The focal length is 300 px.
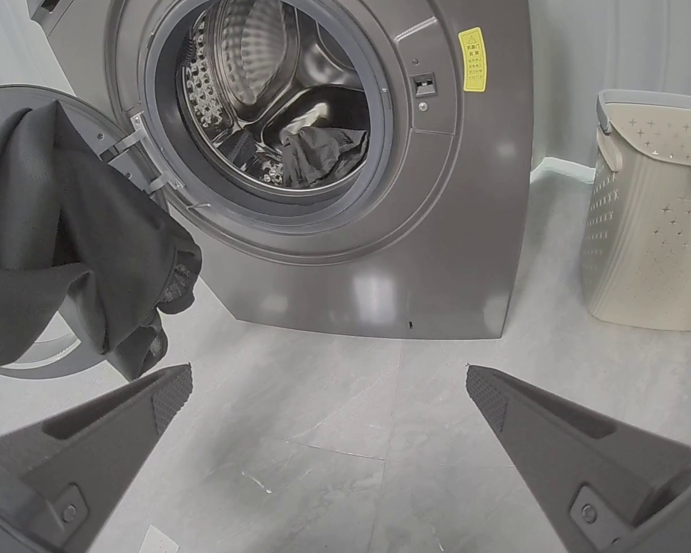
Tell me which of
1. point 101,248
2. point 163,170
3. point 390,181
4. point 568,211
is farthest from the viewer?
point 568,211

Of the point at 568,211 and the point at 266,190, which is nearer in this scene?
the point at 266,190

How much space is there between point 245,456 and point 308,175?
524mm

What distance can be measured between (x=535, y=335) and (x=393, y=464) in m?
0.337

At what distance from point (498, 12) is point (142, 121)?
1.444 feet

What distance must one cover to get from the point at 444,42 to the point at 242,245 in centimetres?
40.3

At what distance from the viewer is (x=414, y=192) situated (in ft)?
1.045

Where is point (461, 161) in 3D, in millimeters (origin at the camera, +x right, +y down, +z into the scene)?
(119, -112, 272)

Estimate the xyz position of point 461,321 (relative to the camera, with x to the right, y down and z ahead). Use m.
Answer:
(0.193, 0.079, 0.487)

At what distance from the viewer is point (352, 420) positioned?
20.24 inches

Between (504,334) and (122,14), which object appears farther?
(504,334)

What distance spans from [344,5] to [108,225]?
0.264m

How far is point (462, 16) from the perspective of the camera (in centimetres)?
16.9

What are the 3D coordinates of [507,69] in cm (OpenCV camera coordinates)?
(14.1, -16.6, 19.2)

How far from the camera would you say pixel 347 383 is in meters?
0.564

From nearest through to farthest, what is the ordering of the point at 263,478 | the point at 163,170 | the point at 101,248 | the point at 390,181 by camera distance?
the point at 101,248 → the point at 390,181 → the point at 163,170 → the point at 263,478

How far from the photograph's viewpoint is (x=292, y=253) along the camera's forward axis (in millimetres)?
453

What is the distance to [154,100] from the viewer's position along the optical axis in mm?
284

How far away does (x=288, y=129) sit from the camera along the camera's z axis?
0.578 meters

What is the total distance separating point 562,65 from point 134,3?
0.918 metres

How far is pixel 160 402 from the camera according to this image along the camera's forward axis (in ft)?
0.261

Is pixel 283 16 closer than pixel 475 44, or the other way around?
pixel 475 44

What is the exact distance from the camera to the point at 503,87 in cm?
20.5
